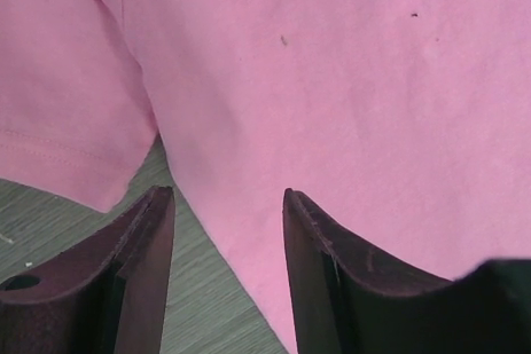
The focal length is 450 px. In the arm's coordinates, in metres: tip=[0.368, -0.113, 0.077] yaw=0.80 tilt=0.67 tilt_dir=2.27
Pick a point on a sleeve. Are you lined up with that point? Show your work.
Sleeve: pixel (2, 68)
Spot straight below the gripper: (218, 156)
Gap right in the picture: about -0.092 m
Gap up in the picture: about 0.040 m
Picture right, in the arm's axes = (cos(yaw), sin(yaw)) = (cos(0.80), sin(0.80)) = (0.697, 0.717)
Picture up, in the arm's axes = (-sin(yaw), cos(yaw)) = (-0.717, 0.697)
Move = gap right * picture right + gap up * picture up = -0.092 * (0.697, 0.717) + 0.040 * (-0.717, 0.697) = (-0.093, -0.038) m
Goal = tip + move = (0.368, -0.113) + (-0.093, -0.038) = (0.275, -0.151) m
Length of the move = sqrt((-0.093)^2 + (-0.038)^2) = 0.100 m
Lined up (within 0.02 m)? 0.100 >= 0.02, so no
